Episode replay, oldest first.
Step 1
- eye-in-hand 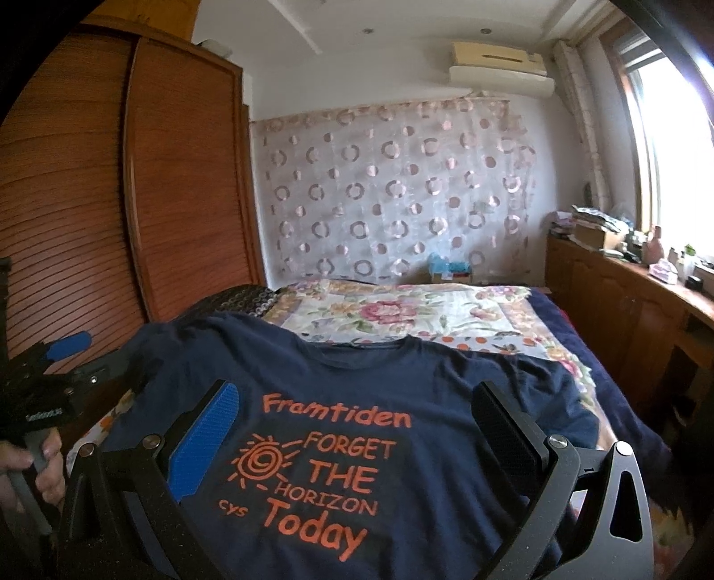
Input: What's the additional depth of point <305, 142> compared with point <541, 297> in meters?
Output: about 0.70 metres
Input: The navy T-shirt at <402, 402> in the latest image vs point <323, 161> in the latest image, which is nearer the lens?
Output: the navy T-shirt at <402, 402> in the latest image
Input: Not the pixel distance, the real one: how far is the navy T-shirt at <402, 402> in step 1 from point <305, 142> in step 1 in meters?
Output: about 2.16 metres
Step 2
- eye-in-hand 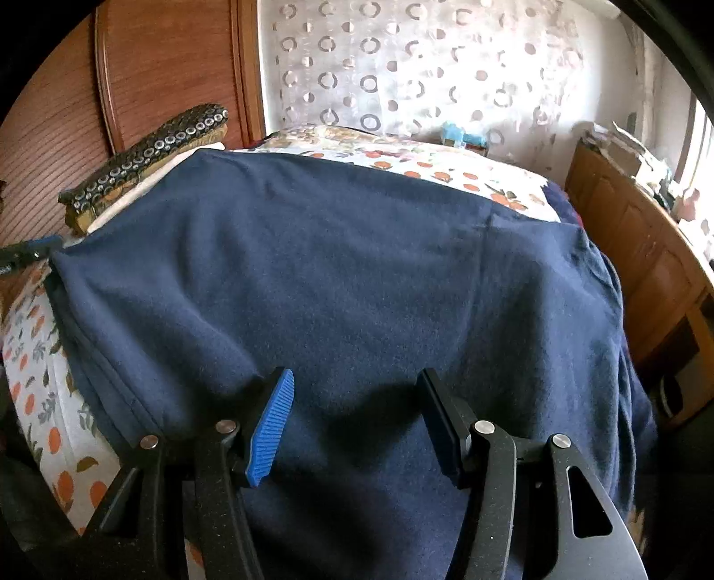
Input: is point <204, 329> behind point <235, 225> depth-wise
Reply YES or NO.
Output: NO
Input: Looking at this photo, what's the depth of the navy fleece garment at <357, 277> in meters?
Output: about 0.18 metres
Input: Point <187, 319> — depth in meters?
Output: about 0.16 metres
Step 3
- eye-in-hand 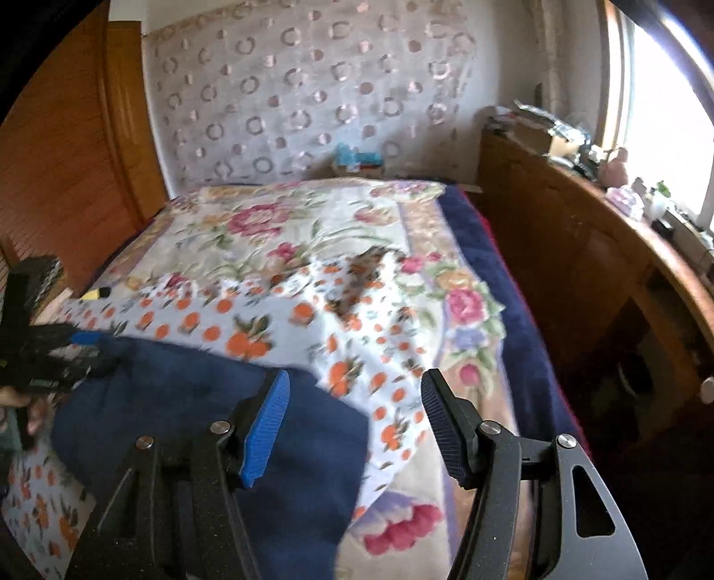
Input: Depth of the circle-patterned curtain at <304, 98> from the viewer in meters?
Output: about 1.43 metres
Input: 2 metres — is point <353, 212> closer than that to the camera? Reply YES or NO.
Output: YES
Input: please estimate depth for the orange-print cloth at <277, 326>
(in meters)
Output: about 0.31 metres
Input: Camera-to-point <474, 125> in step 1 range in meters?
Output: about 1.60 metres
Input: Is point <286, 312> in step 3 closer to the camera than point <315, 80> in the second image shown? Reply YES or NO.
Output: YES
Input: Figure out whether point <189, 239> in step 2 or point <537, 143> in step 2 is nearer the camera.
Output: point <189, 239> in step 2
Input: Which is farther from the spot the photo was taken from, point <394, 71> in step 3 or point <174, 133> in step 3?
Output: point <174, 133> in step 3
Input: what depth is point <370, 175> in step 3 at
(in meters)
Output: about 1.58 metres
